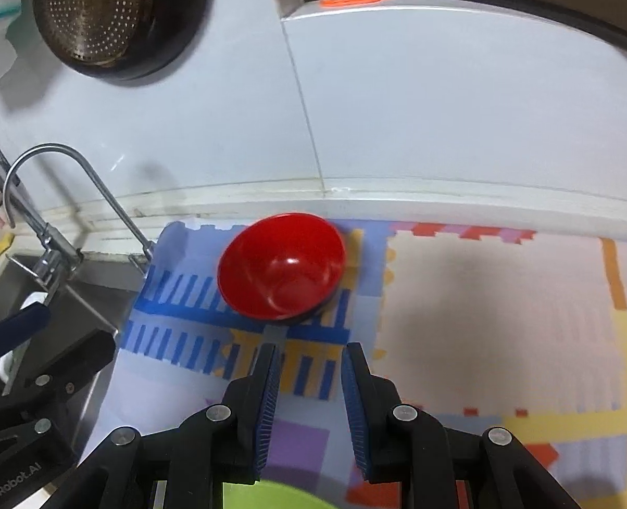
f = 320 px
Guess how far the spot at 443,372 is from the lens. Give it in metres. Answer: 0.244 m
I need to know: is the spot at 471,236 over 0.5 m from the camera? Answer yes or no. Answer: no
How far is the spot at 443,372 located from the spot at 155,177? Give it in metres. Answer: 0.413 m
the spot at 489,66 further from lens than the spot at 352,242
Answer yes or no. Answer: no
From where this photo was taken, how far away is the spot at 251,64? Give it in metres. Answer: 0.252 m
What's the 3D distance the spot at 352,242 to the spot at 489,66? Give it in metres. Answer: 0.228 m
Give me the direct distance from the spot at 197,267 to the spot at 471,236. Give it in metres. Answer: 0.321 m
